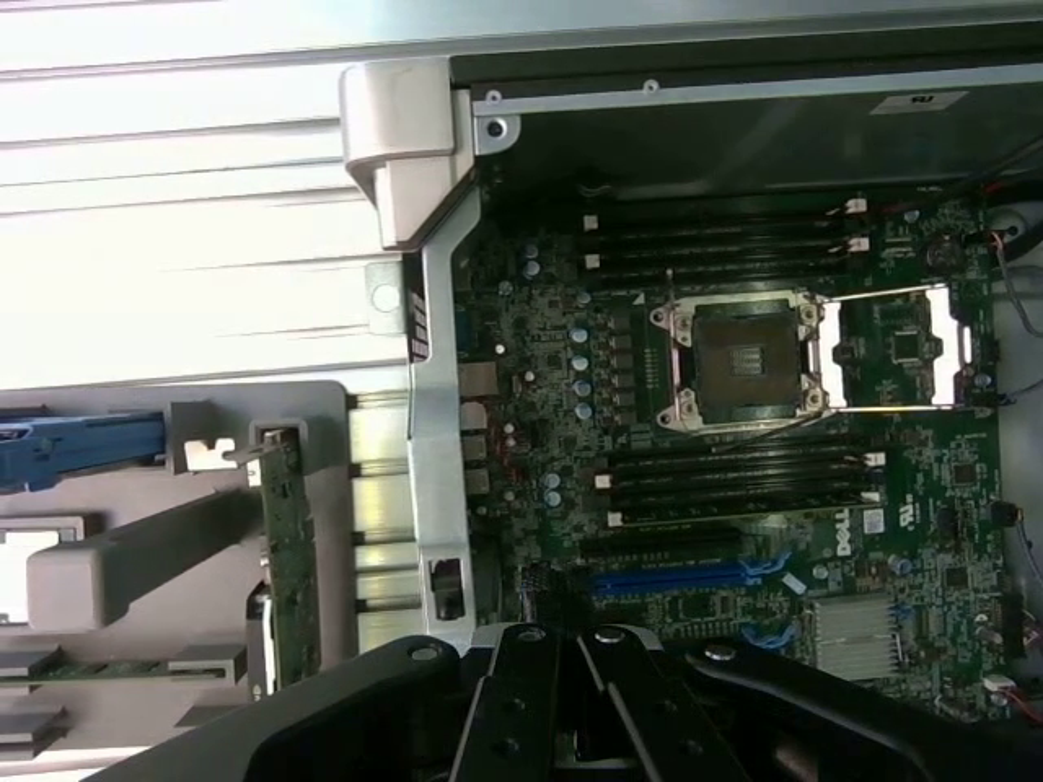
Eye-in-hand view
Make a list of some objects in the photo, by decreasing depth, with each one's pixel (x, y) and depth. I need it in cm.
- green computer motherboard: [771, 422], 35.1 cm
- blue plastic clip: [786, 636], 35.0 cm

